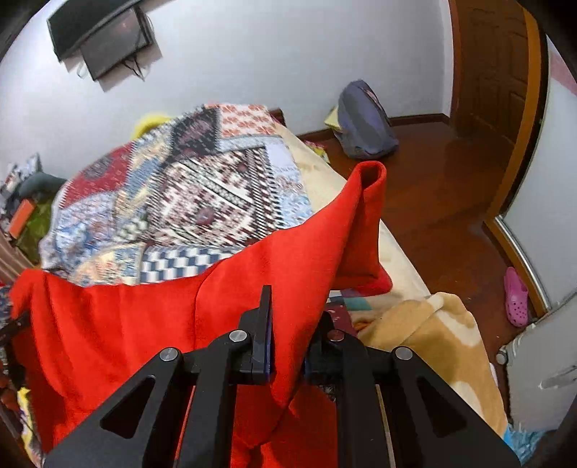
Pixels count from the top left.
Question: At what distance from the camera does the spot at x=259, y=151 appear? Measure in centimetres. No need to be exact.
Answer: 39 centimetres

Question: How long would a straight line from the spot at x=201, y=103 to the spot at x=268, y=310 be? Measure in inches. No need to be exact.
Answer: 51 inches

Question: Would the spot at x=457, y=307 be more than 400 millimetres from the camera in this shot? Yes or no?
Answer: no

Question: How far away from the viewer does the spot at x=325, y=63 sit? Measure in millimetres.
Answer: 954 millimetres

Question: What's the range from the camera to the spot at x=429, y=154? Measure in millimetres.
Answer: 1058 millimetres

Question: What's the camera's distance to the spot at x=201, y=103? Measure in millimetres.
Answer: 1017 millimetres

